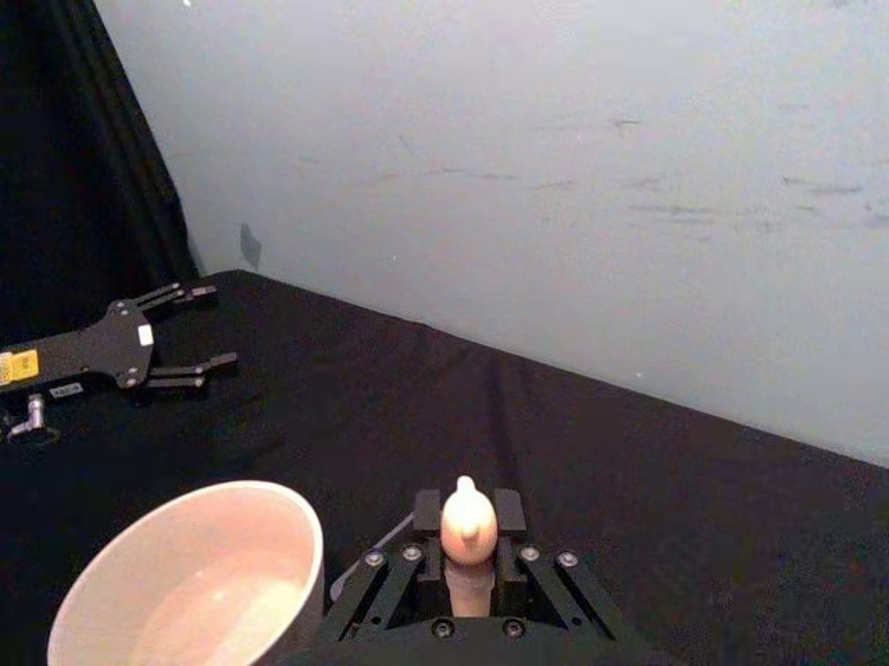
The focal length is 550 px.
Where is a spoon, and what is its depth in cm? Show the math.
Location: (467, 518)
Endpoints: (443, 546), (493, 546)
Apparent size = 493 - 443 = 50 px
Real size ~ 1.3 cm
Distance = focal length * real size / apparent size = 550 * 1.3 / 50 = 14.3 cm
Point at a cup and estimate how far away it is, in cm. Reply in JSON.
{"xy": [139, 569], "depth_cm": 30.7}
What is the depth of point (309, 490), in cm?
41.7
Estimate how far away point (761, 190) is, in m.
0.337
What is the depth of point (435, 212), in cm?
53.9
